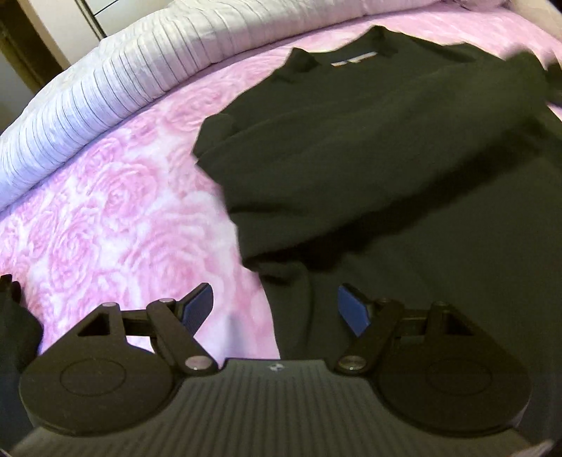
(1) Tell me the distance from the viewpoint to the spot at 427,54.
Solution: 25.1 centimetres
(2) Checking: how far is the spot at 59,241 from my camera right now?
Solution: 26.4 centimetres
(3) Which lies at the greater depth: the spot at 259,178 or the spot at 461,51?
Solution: The spot at 461,51
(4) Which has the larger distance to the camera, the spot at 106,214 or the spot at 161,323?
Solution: The spot at 106,214
